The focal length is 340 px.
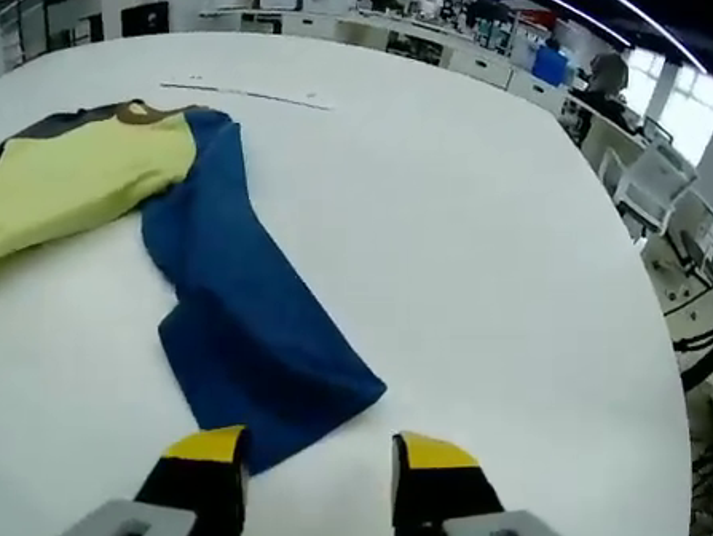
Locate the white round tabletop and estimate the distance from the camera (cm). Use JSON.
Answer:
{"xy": [487, 236], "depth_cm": 25.6}

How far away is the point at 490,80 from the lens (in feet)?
5.871

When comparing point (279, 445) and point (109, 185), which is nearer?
point (279, 445)

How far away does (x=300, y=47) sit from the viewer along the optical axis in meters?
0.708

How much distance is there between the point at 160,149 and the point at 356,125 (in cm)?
21.6

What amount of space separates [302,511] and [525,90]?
91.55 inches

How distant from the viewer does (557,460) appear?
5.33 inches

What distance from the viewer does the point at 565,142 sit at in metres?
0.569

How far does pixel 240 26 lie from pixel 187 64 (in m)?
2.451

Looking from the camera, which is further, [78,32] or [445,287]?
[78,32]

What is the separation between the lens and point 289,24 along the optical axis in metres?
1.812

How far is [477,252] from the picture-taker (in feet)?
0.782

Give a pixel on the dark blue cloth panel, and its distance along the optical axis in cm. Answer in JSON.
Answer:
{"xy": [249, 323], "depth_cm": 14.5}

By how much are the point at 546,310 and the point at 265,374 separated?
0.191 m

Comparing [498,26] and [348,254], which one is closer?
[348,254]

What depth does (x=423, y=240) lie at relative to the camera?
0.236 m

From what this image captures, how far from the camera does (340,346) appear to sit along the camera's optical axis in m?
0.160

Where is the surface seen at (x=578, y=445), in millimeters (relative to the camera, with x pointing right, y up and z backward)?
(131, -98, -142)

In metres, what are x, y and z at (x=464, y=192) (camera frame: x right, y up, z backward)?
(0.103, 0.070, -0.300)
